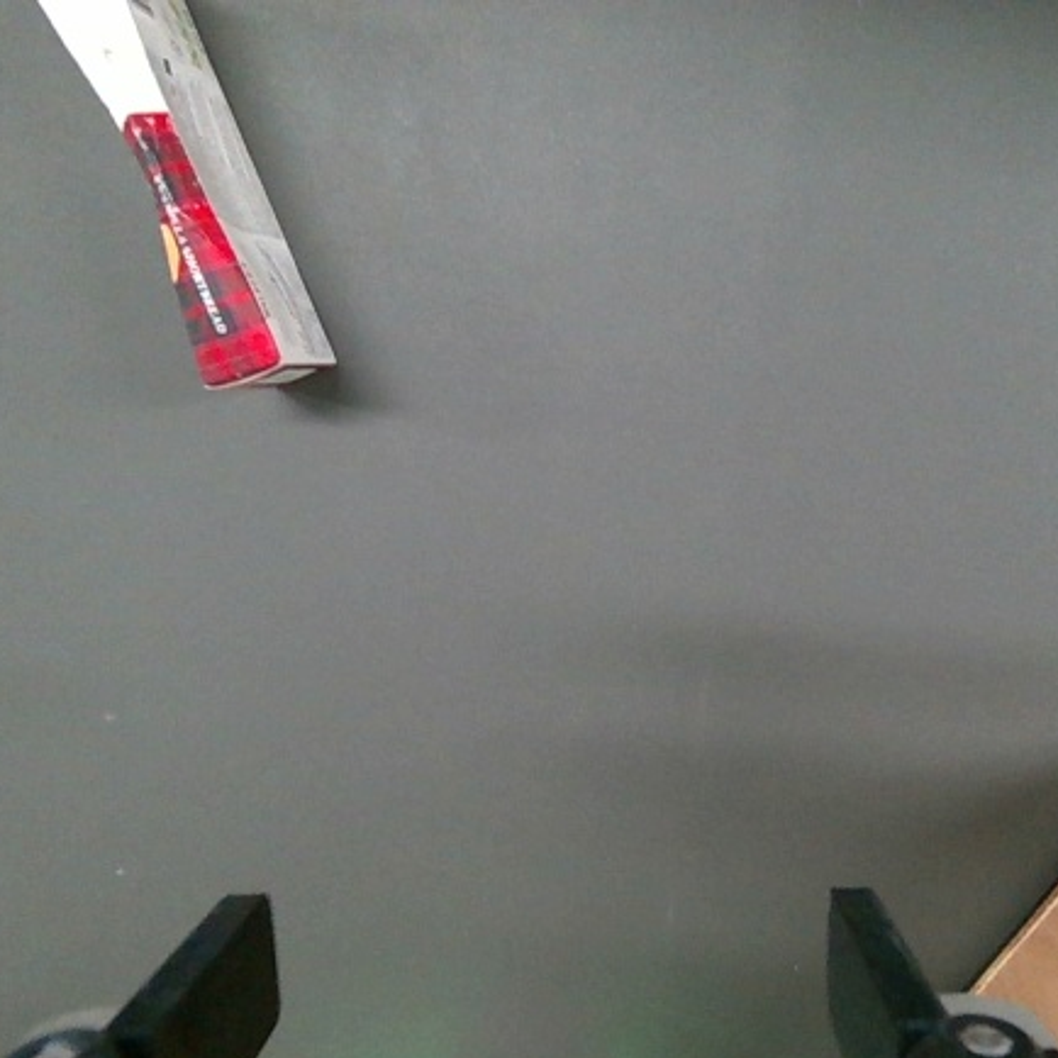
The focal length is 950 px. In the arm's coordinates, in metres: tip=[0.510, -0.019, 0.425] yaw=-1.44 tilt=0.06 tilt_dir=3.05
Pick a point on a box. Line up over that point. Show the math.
Box: at (252, 323)
Where the gripper would land: (598, 527)
Offset right in the image ≈ -0.160 m
Offset up in the image ≈ 0.117 m
Image right, in the arm's axes = (cos(yaw), sin(yaw)) = (cos(-1.44), sin(-1.44)) = (0.130, -0.991)
Image up, in the arm's axes = (-sin(yaw), cos(yaw)) = (0.991, 0.130)
Move = offset right * image right + offset up * image up = -0.160 * (0.130, -0.991) + 0.117 * (0.991, 0.130) = (0.095, 0.174) m
New position = tip + move = (0.510, -0.019) + (0.095, 0.174) = (0.605, 0.155) m
Length of the move = sqrt(0.095^2 + 0.174^2) = 0.198 m
Lined up before the move (within 0.02 m)? 0.198 >= 0.02, so no
